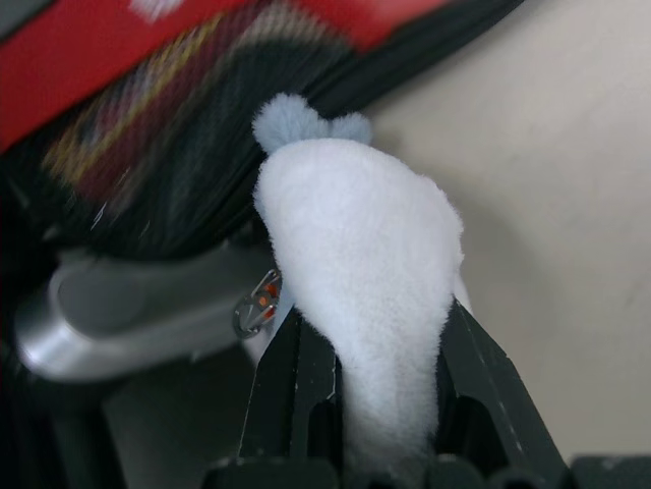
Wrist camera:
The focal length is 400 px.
- What's the range from the camera to point [298, 286]? Tell me briefly.
- 7.3 cm or so.
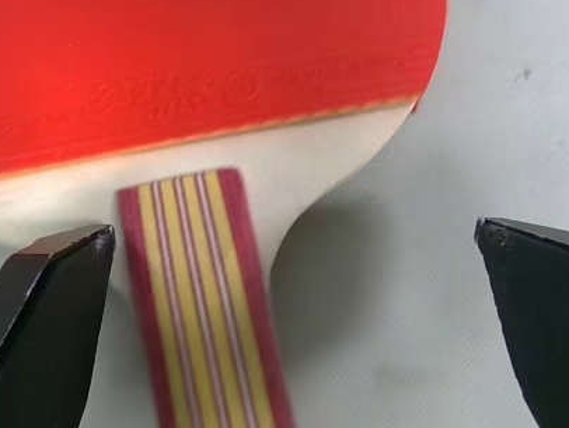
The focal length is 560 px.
- What's the range from the camera to point [226, 243]? Tell me briefly.
- 10.0 cm or so.
